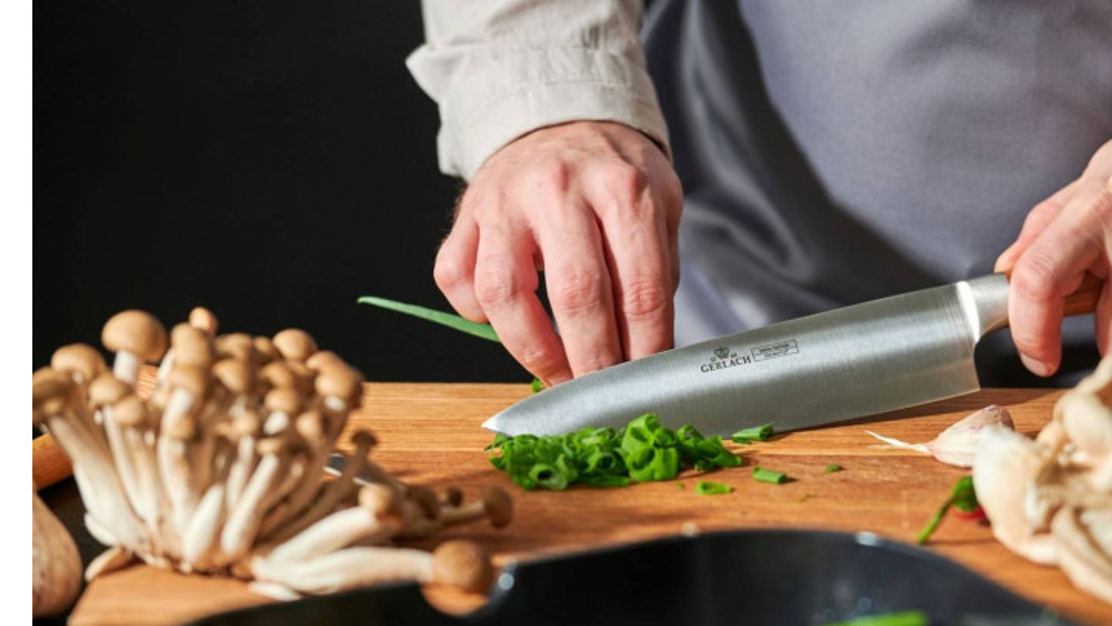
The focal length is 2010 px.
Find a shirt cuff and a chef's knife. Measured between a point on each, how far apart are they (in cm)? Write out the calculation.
Shirt cuff: pixel (534, 99), depth ≈ 90.8 cm
Chef's knife: pixel (794, 366), depth ≈ 78.2 cm
Difference across the image ≈ 16.4 cm
Depth difference = 90.8 - 78.2 = 12.6 cm
Distance = √(difference across the image² + depth difference²) = √(16.4² + 12.6²) = 20.7 cm
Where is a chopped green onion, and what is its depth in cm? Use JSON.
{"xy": [606, 454], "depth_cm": 71.9}
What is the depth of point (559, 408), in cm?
77.1
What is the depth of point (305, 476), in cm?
62.3
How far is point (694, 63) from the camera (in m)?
1.042
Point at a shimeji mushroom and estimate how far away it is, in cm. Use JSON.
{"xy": [240, 465], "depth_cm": 61.0}
